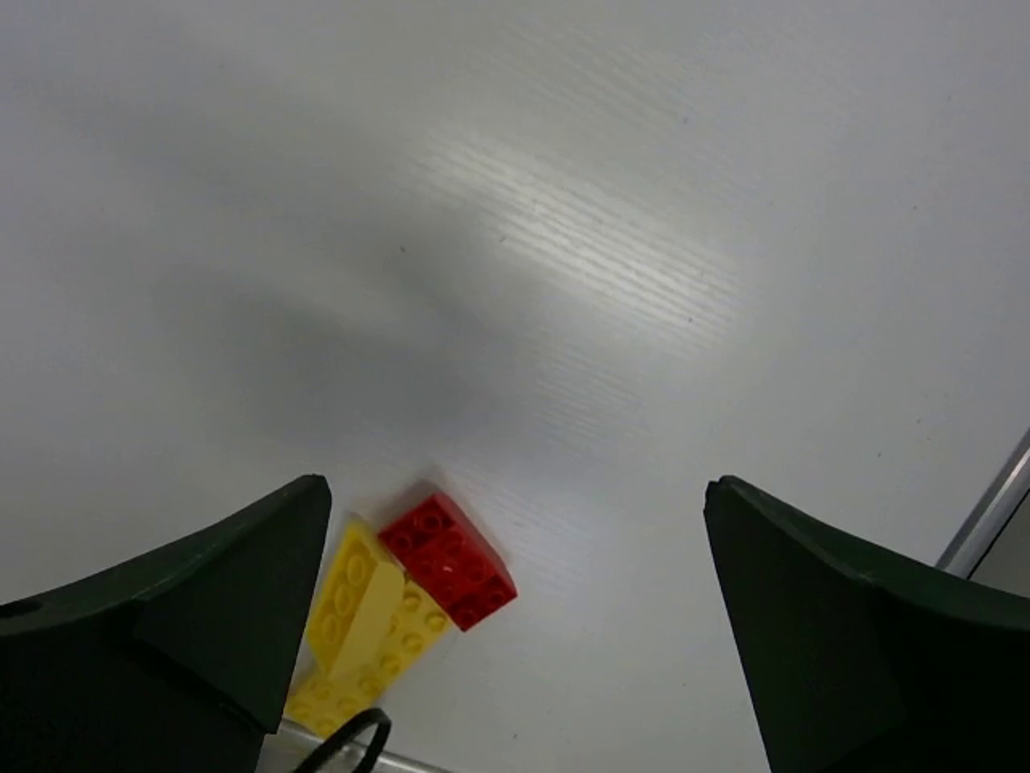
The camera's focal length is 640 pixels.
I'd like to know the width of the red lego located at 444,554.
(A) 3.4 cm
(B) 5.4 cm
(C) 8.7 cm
(A)

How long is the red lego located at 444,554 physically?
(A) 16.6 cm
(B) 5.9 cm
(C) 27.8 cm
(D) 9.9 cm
(B)

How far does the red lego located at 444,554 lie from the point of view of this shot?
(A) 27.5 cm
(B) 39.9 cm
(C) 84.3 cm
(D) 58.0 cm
(A)

